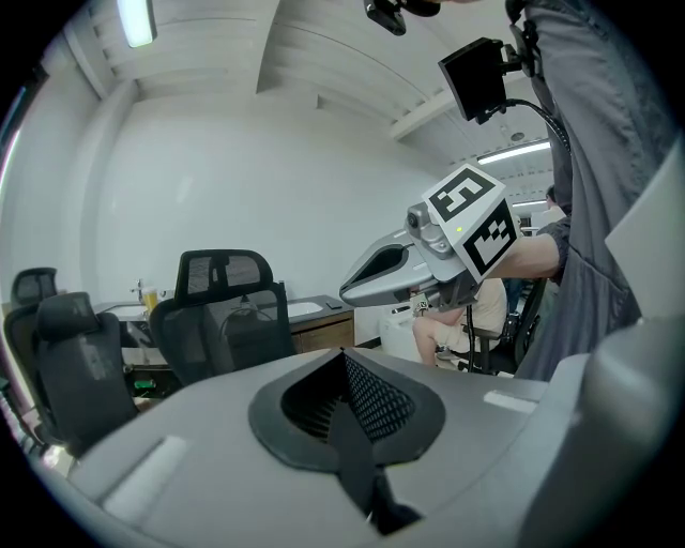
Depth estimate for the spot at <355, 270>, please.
0.21 m
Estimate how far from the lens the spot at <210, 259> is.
0.46 m
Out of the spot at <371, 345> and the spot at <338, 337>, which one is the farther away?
The spot at <371, 345>
